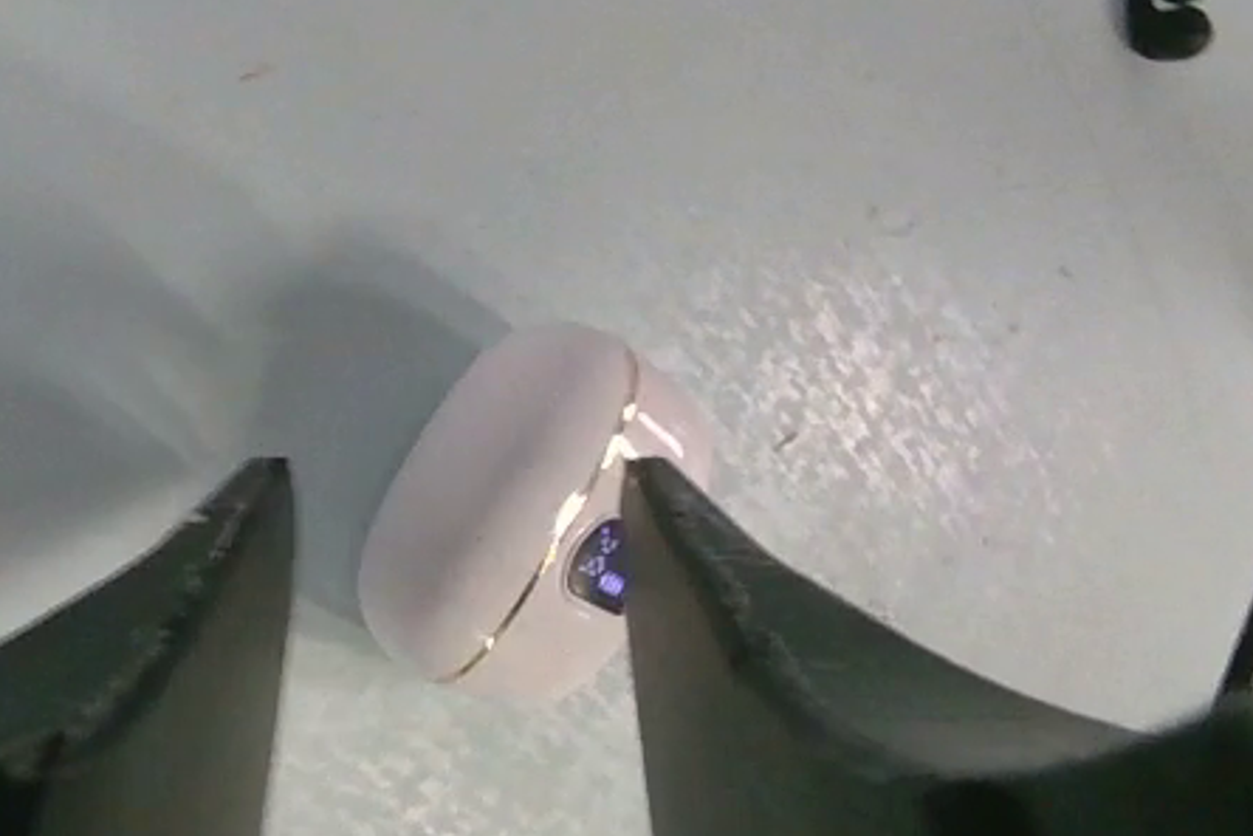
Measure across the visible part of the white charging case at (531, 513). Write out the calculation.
True span: about 5.0 cm
Edge pixels: (443, 681), (621, 344)
Apparent span = sqrt((621 - 443)^2 + (681 - 344)^2) = 381 px
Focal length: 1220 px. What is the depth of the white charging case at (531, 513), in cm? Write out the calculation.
Depth = focal length * true span / apparent span = 1220 * 5.0 / 381 = 16.0 cm
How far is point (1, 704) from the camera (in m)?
0.079
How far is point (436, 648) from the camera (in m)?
0.156
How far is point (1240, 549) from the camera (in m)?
0.385
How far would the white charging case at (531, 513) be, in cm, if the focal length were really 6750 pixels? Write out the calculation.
Depth = focal length * true span / apparent span = 6750 * 5.0 / 381 = 88.6 cm
